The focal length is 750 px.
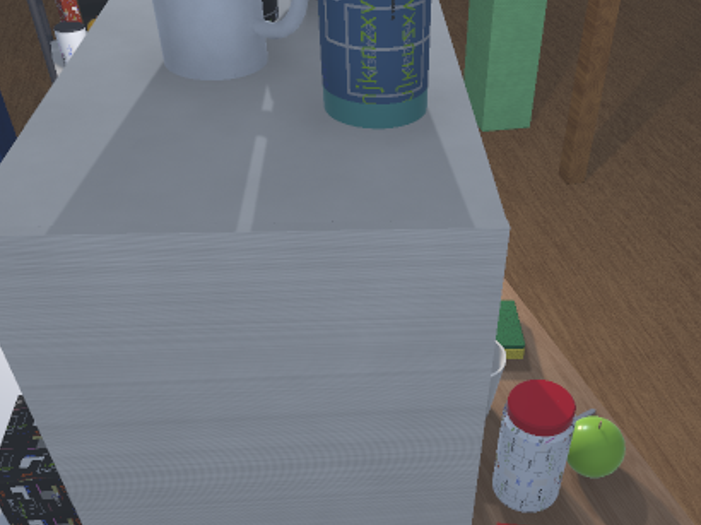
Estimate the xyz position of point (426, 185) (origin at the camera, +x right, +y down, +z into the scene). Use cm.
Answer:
(4.1, -4.0, 39.9)

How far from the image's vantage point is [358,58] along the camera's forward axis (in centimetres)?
42.9

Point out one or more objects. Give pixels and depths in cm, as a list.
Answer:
- jar (534, 445): 70.4 cm

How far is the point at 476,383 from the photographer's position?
428mm

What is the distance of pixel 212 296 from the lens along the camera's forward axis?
388mm

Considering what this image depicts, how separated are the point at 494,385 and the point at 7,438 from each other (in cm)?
50.3

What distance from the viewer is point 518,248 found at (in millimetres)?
2703

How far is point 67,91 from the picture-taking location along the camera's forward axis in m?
0.492

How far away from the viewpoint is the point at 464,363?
41.8cm

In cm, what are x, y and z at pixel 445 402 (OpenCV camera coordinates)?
(5.6, 8.3, 43.6)

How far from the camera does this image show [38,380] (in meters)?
0.420

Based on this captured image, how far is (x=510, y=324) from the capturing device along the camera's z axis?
98.7 centimetres
